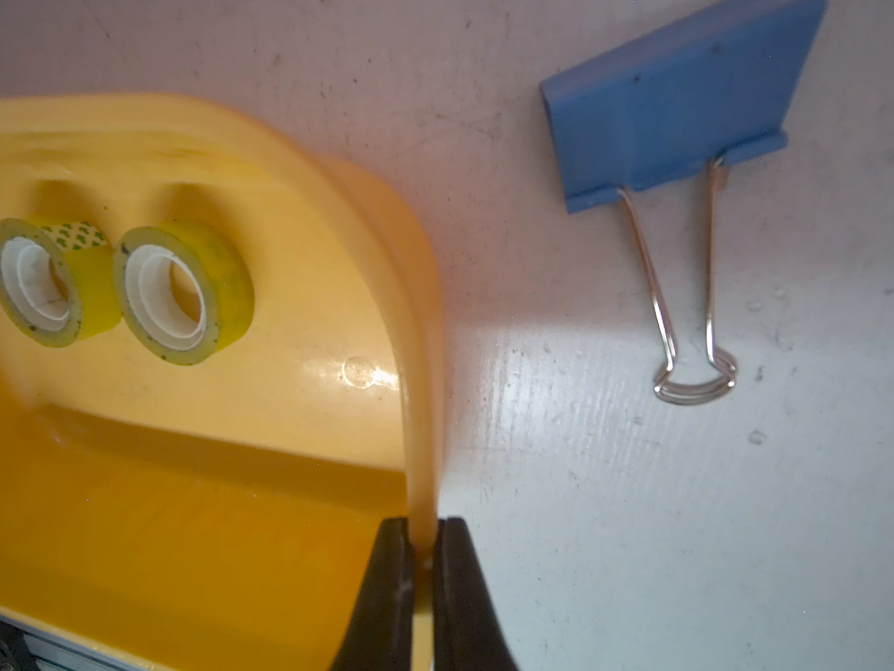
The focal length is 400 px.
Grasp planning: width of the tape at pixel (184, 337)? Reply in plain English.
The tape at pixel (184, 337): about 48 millimeters.
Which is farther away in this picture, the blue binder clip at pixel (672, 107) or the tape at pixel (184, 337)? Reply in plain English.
I'd go with the tape.
